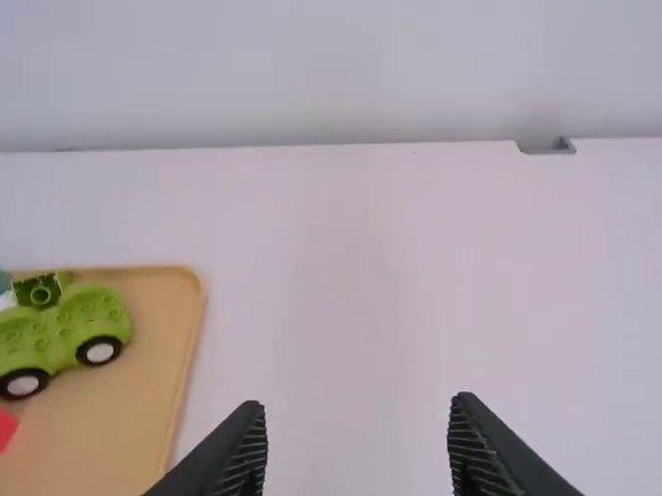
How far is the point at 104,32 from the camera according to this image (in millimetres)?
466

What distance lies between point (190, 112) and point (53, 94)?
14.6 centimetres

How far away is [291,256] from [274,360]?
105 millimetres

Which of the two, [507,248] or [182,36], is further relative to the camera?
[182,36]

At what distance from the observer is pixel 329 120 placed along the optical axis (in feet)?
1.76

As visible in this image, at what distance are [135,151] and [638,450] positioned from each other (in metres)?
0.55

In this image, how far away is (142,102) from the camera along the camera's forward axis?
518 millimetres

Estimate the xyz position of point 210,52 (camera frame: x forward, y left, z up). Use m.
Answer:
(0.480, 0.126, 0.205)

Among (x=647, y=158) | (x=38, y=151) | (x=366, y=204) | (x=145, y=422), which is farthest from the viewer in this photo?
(x=38, y=151)

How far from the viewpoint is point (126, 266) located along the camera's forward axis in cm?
38.8

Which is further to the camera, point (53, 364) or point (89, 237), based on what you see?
point (89, 237)

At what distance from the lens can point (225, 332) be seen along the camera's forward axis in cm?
34.7

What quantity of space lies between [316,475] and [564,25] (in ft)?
1.61

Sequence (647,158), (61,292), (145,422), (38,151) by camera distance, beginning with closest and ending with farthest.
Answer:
(145,422) → (61,292) → (647,158) → (38,151)

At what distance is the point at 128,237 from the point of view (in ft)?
1.40

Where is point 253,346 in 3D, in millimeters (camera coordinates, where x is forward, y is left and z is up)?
(337, 57, -74)

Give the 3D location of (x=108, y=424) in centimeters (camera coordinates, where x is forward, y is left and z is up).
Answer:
(29.8, 14.5, -11.6)

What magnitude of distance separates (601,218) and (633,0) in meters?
0.23

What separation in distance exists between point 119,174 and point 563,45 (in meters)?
0.50

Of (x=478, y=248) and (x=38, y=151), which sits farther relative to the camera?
(x=38, y=151)

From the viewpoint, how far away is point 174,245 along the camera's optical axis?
41.6 centimetres

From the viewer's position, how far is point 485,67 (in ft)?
1.61

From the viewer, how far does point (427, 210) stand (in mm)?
441
